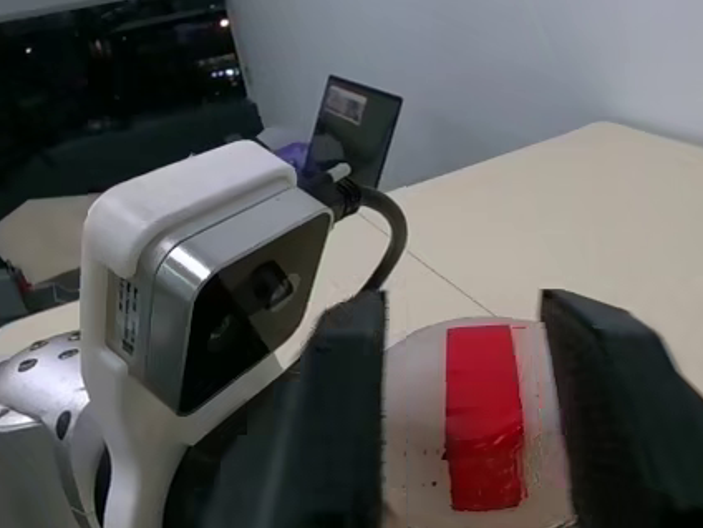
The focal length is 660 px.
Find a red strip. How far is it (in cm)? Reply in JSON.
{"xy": [484, 414], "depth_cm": 11.1}
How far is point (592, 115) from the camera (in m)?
0.879
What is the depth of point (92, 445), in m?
0.175
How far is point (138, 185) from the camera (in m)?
0.132
